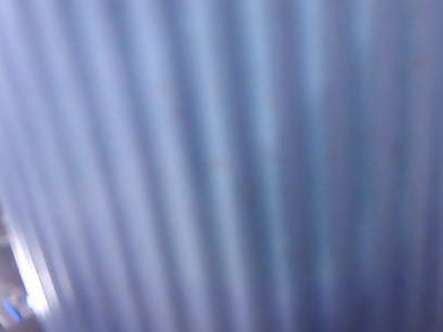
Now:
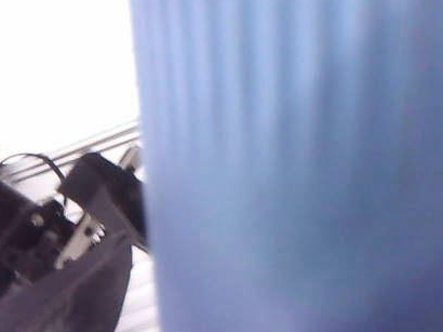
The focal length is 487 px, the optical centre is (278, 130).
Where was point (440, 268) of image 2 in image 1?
on the gripper
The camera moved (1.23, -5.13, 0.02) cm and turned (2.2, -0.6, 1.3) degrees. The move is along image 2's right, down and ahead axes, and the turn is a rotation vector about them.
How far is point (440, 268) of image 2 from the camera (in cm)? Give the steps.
In image 1: it moves with the camera, so can't triangulate
Depth by eye ≈ 11.6 cm
